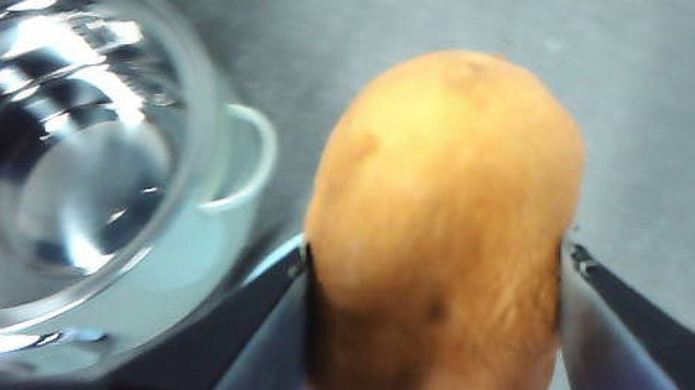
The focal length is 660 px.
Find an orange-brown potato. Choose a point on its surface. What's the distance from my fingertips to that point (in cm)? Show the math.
Where the fingertips would meet: at (436, 260), depth ≈ 13.4 cm
Orange-brown potato: at (449, 179), depth ≈ 11.2 cm
Forward = object depth - fingertip depth = 11.2 - 13.4 = -2.2 cm
Right of the fingertips ≈ 0.2 cm
Down from the fingertips ≈ -1.8 cm
Straight-line distance = √(forward² + right² + down²) = √((-2.2)² + 0.2² + (-1.8)²) = 2.8 cm
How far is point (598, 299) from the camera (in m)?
0.10
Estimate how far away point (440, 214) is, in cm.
11.0
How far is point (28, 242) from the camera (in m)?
0.49
